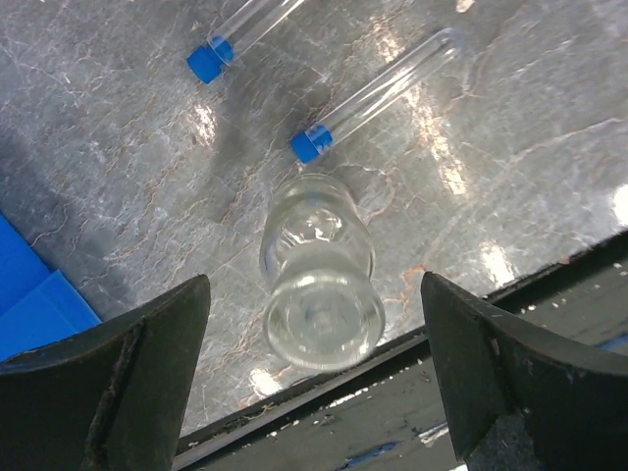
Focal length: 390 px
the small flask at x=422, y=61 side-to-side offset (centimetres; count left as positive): -5
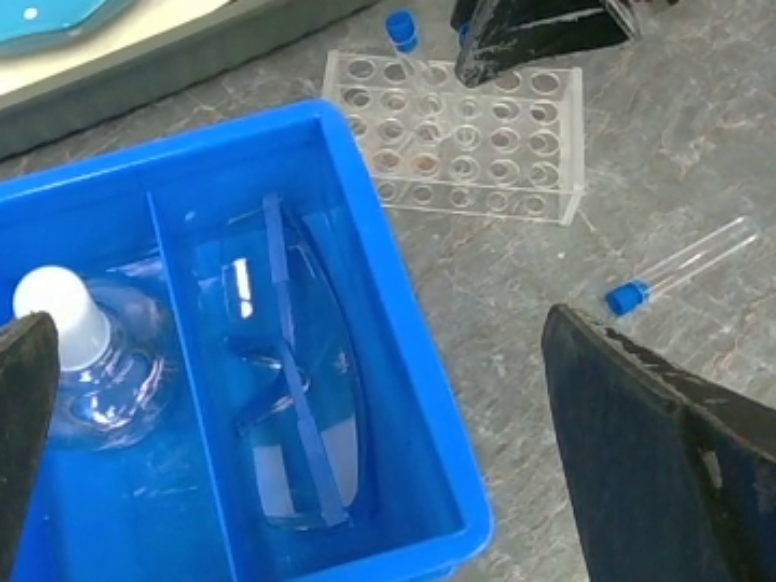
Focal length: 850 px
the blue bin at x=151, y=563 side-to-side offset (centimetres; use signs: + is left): +7
